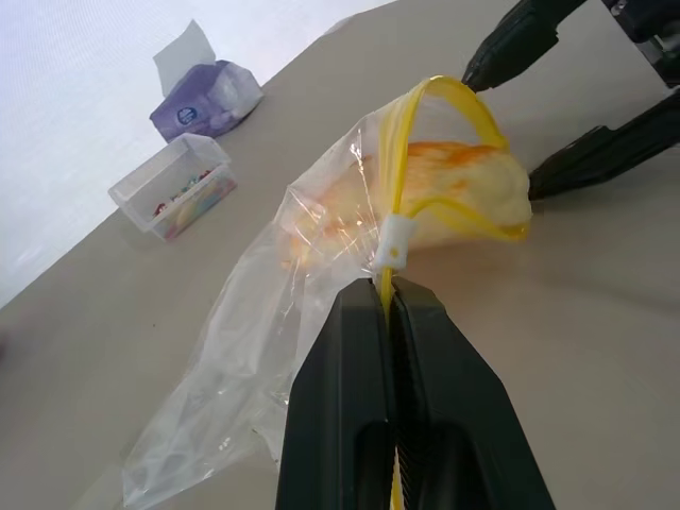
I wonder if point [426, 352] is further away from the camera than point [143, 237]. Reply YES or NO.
NO.
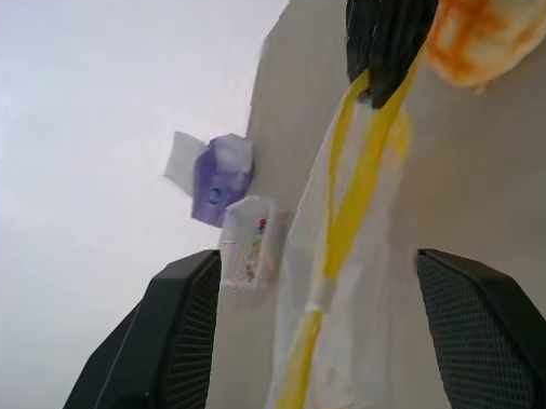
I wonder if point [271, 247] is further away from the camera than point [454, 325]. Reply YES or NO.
YES.
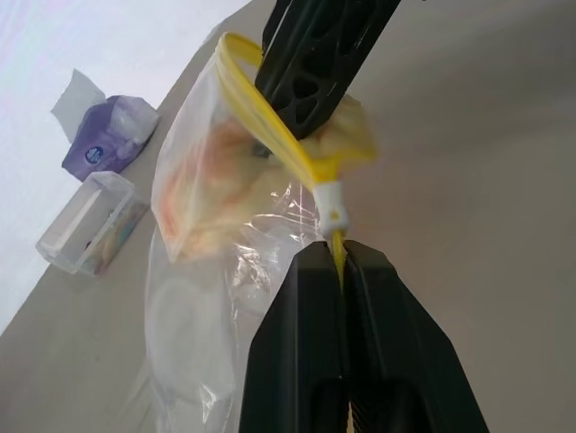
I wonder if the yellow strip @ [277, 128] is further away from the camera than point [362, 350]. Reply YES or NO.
YES.
